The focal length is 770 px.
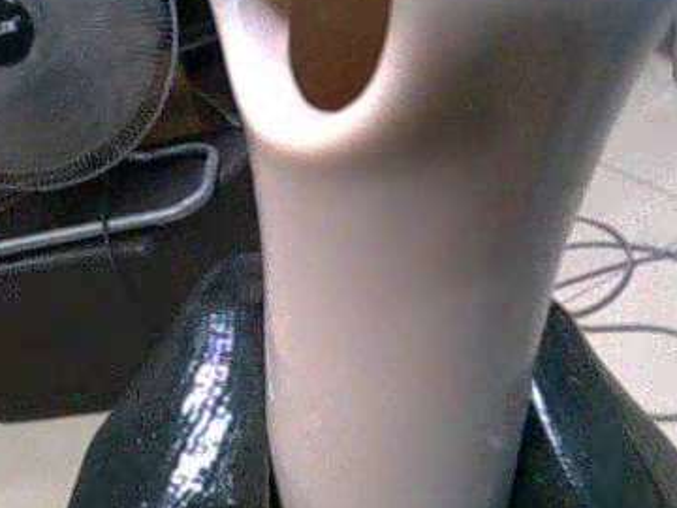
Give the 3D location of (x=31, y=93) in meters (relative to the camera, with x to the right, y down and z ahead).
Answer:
(-0.427, -0.223, 1.027)

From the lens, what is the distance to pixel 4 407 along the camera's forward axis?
128.5 centimetres

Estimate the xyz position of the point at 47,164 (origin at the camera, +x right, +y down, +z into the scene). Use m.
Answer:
(-0.426, -0.130, 1.090)

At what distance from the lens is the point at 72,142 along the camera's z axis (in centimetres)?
107.6

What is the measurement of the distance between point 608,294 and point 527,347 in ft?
4.25

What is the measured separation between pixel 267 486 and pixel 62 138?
109.6 cm

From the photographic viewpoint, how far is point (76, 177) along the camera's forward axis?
110.8 cm

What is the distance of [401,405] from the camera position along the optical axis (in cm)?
5.7

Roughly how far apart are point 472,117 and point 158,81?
1.07 m

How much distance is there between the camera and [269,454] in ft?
0.21

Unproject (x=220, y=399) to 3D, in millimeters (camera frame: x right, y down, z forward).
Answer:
(-10, 12, 63)

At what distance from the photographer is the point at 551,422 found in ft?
0.21

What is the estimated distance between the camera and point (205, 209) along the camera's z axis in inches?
45.63

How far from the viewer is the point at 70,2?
1.00m

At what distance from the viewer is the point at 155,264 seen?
1115 millimetres

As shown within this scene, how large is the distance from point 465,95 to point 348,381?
0.072 ft
